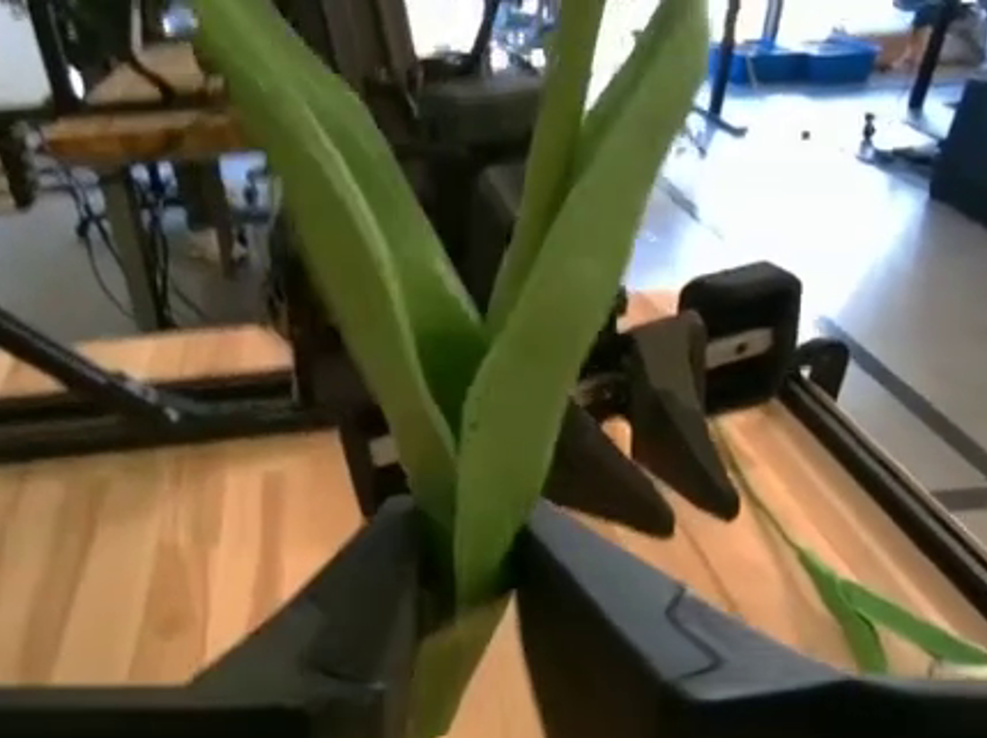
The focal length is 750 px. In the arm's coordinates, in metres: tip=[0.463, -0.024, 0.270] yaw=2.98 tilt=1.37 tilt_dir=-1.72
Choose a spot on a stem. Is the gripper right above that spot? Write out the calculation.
Stem: pixel (470, 541)
Where the gripper would land: (482, 531)
Error right in the image ≈ -0.003 m
Error up in the image ≈ -0.009 m
Image right, in the arm's axes = (cos(yaw), sin(yaw)) = (cos(2.98), sin(2.98)) = (-0.987, 0.161)
Image up, in the arm's axes = (-sin(yaw), cos(yaw)) = (-0.161, -0.987)
Move = error right × image right + error up × image up = -0.003 × (-0.987, 0.161) + (-0.009) × (-0.161, -0.987) = (0.004, 0.008) m
New position = tip + move = (0.463, -0.024) + (0.004, 0.008) = (0.467, -0.016) m
Length of the move = √(0.004² + 0.008²) = 0.009 m
Lined up (within 0.02 m)? 0.009 < 0.02, so yes
